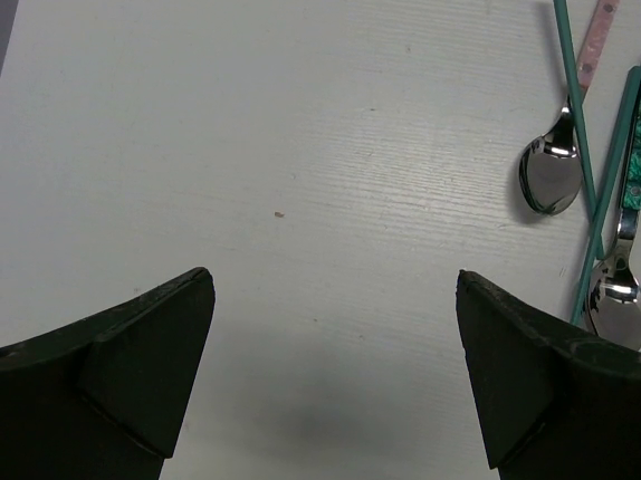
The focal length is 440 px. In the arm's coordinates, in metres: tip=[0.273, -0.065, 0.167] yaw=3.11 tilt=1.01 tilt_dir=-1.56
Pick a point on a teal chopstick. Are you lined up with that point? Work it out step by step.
Teal chopstick: pixel (623, 124)
Where the gripper would land if lowered straight down: (357, 281)
Error right in the image ≈ 0.181 m
Error up in the image ≈ 0.106 m
Image right, in the arm's axes = (cos(yaw), sin(yaw)) = (cos(3.11), sin(3.11)) = (-1.000, 0.032)
Image up, in the arm's axes = (-sin(yaw), cos(yaw)) = (-0.032, -1.000)
Move = error right · image right + error up · image up = 0.181 · (-1.000, 0.032) + 0.106 · (-0.032, -1.000) = (-0.184, -0.100) m
Target = tip + move = (0.273, -0.065) + (-0.184, -0.100) = (0.089, -0.165) m
Distance to move = √((-0.184)² + (-0.100)²) = 0.209 m
Lined up (within 0.02 m)? 0.209 ≥ 0.02, so no
